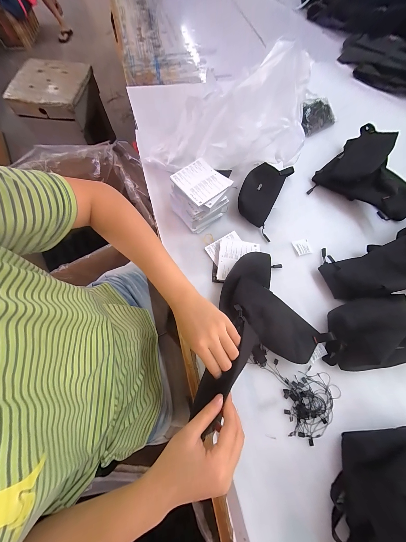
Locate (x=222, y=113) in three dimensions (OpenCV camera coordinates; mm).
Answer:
(40, -331, 412)

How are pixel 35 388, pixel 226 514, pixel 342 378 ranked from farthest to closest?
pixel 342 378, pixel 226 514, pixel 35 388

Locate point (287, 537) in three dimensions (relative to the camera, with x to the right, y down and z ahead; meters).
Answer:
(0.124, 0.391, 0.288)

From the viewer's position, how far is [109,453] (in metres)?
0.336

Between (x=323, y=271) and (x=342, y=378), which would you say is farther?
(x=323, y=271)

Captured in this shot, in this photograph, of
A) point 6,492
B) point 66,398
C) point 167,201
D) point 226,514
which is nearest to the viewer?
point 6,492

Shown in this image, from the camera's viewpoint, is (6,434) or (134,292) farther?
(134,292)

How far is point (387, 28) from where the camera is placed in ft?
2.398

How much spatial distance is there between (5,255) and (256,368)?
1.353 ft

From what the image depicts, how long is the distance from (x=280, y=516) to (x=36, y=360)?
0.413m

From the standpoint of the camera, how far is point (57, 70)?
1.122 meters

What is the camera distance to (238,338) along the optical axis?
281mm

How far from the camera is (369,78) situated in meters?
0.718

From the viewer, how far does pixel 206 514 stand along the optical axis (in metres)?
0.429

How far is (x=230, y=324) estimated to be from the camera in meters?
0.289

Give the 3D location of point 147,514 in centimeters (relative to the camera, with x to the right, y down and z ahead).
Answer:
(-6.0, 26.2, 21.1)

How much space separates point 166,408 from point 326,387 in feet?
1.049

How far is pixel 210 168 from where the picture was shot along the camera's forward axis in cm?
43.5

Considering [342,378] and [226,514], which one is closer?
[226,514]

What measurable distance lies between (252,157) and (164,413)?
2.040 ft

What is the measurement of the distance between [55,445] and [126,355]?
136mm

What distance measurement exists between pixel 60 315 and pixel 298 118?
1.986 ft

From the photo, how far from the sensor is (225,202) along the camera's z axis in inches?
17.89
